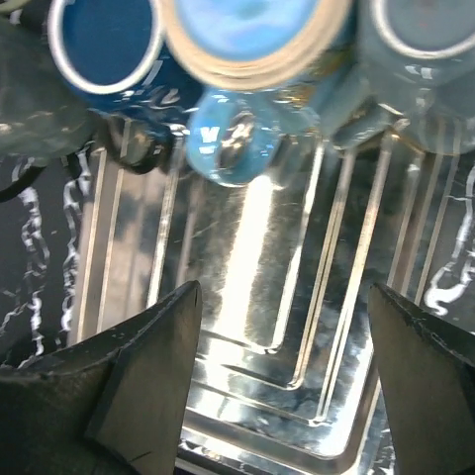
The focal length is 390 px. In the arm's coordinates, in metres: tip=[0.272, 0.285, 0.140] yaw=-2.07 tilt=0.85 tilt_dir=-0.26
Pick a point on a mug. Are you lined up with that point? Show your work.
Mug: at (110, 51)
Spot straight below the gripper: (335, 259)
Offset right in the image ≈ -0.106 m
Offset up in the image ≈ 0.119 m
Image right, in the arm's axes = (cos(yaw), sin(yaw)) = (cos(-2.07), sin(-2.07)) = (-0.479, -0.878)
Image up, in the arm's axes = (-sin(yaw), cos(yaw)) = (0.878, -0.479)
Move = offset right × image right + offset up × image up = -0.106 × (-0.479, -0.878) + 0.119 × (0.878, -0.479) = (0.155, 0.036) m
New position = tip + move = (0.272, 0.285) + (0.155, 0.036) = (0.427, 0.321) m
Length of the move = √(0.155² + 0.036²) = 0.159 m
Lined up (within 0.02 m)? 0.159 ≥ 0.02, so no
